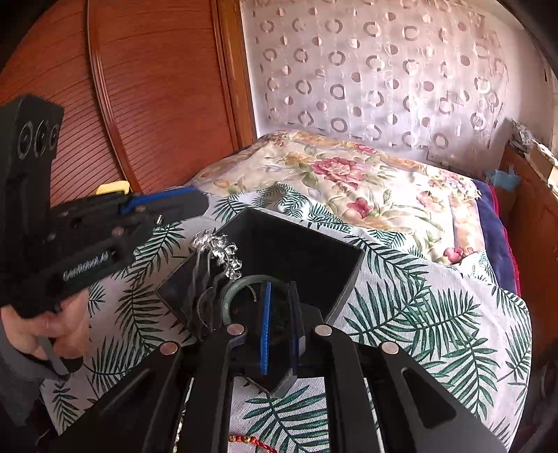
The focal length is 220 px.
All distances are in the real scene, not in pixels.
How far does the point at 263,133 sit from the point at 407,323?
2.345m

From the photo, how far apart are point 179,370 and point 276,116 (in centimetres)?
229.5

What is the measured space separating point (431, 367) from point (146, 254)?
1.220 ft

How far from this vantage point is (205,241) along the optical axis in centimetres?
18.6

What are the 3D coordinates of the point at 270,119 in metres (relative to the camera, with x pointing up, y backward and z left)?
(1.209, -2.019, 0.076)

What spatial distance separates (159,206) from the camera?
0.386 feet

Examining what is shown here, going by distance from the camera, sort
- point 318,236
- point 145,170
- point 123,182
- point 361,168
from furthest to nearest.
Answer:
point 361,168 → point 145,170 → point 123,182 → point 318,236

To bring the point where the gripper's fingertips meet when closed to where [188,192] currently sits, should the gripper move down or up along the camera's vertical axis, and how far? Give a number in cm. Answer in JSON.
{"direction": "up", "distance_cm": 6.6}

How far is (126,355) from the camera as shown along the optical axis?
163 mm

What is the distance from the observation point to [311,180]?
893mm

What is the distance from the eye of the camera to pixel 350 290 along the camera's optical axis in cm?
17.3

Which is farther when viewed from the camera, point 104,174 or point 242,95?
point 242,95

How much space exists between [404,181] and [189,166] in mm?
1069

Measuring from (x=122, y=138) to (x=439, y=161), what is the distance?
2.213 meters

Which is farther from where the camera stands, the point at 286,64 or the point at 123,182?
the point at 286,64

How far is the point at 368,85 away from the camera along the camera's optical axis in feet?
4.414

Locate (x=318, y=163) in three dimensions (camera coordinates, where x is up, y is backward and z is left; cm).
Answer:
(36.1, -102.4, -20.5)

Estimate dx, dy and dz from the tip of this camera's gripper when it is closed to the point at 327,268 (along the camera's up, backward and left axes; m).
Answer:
(0.007, -0.056, -0.043)

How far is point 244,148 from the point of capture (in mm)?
1243

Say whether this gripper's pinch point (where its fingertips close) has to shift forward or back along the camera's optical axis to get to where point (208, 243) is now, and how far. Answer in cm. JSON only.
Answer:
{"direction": "forward", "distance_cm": 5.8}

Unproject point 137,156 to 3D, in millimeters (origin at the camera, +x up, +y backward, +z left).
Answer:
(335, -732, 597)

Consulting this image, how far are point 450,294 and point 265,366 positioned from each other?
0.222m

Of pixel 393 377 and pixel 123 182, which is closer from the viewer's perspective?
pixel 393 377

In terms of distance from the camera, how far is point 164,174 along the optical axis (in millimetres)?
889

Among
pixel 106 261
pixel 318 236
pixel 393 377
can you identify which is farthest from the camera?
pixel 318 236

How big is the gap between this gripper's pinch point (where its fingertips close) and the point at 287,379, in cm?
5.5

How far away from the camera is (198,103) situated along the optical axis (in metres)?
0.907
